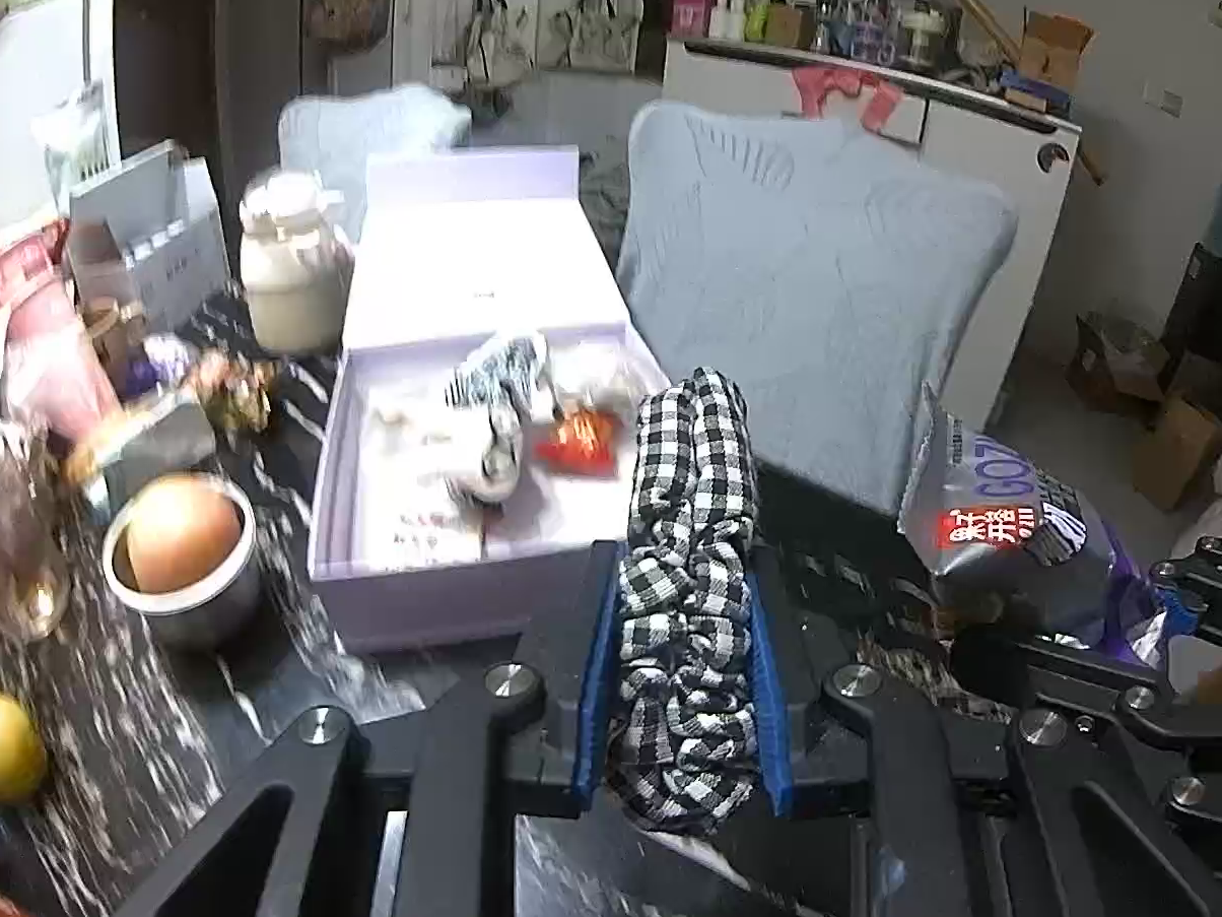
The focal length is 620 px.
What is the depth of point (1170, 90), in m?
1.639
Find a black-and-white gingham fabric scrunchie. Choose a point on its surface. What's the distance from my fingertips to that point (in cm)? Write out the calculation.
Where the fingertips would meet: at (674, 561), depth: about 13.1 cm
Black-and-white gingham fabric scrunchie: at (686, 727), depth: about 9.2 cm
Ahead = object depth - fingertip depth = 9.2 - 13.1 = -3.9 cm
Right of the fingertips: about 0.2 cm
Down from the fingertips: about 1.9 cm
Distance = sqrt(ahead^2 + right^2 + down^2) = sqrt((-3.9)^2 + 0.2^2 + 1.9^2) = 4.3 cm
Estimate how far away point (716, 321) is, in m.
0.693
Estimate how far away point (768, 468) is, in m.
0.444
